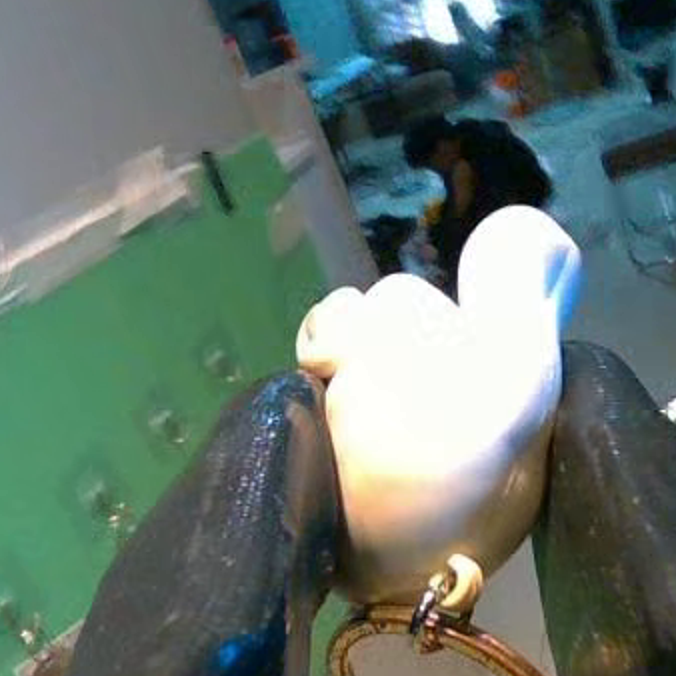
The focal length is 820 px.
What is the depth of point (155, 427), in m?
0.599
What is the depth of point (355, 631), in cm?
8.2
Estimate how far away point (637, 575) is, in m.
0.062
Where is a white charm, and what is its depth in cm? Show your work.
Pixel: (439, 405)
Endpoints: (329, 430), (563, 380)
Size in pixels = √((563 - 329)² + (430 - 380)²) = 239 px
True size ≈ 2.4 cm
Depth = focal length · true size / size in pixels = 820 · 2.4 / 239 = 8.2 cm
